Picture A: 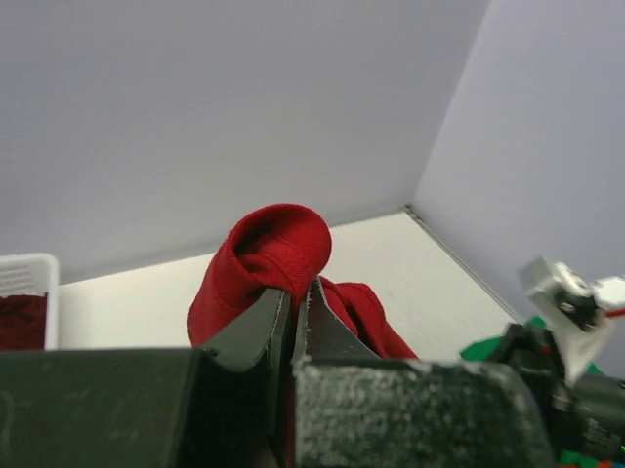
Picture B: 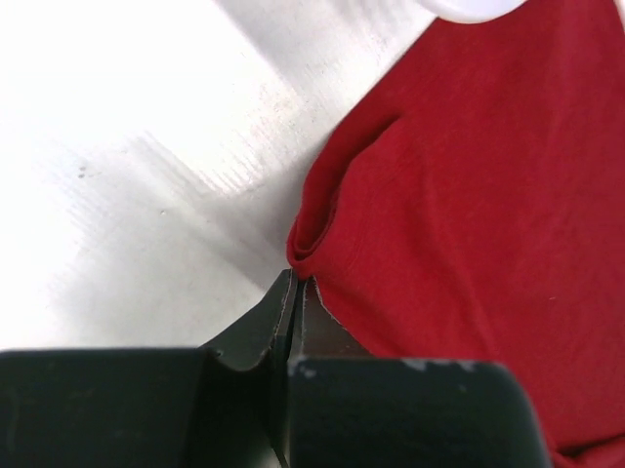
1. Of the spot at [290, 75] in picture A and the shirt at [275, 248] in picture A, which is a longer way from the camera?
Between the spot at [290, 75] in picture A and the shirt at [275, 248] in picture A, the object deeper in the scene is the spot at [290, 75] in picture A.
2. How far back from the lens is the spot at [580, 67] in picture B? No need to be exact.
In camera coordinates, the spot at [580, 67] in picture B has a depth of 25cm.
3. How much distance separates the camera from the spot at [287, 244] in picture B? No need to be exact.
The camera is separated from the spot at [287, 244] in picture B by 21cm.
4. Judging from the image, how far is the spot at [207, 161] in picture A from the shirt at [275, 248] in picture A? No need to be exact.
The actual distance between the spot at [207, 161] in picture A and the shirt at [275, 248] in picture A is close to 67cm.
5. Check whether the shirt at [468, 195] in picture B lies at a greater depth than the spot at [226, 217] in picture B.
yes
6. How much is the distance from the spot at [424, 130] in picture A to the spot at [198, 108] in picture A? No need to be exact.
The direct distance between the spot at [424, 130] in picture A and the spot at [198, 108] in picture A works out to 59cm.
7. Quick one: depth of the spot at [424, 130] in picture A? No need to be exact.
Measured from the camera, the spot at [424, 130] in picture A is 99cm away.
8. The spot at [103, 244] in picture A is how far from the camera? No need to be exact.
The range from the camera to the spot at [103, 244] in picture A is 76cm.
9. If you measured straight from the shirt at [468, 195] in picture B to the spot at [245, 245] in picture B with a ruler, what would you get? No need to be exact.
From the shirt at [468, 195] in picture B to the spot at [245, 245] in picture B it is 14cm.
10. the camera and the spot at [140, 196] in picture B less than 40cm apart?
yes
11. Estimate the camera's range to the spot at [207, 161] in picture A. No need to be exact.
The spot at [207, 161] in picture A lies at roughly 75cm from the camera.
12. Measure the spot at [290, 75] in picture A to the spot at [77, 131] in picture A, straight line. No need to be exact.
The Euclidean distance from the spot at [290, 75] in picture A to the spot at [77, 131] in picture A measures 37cm.
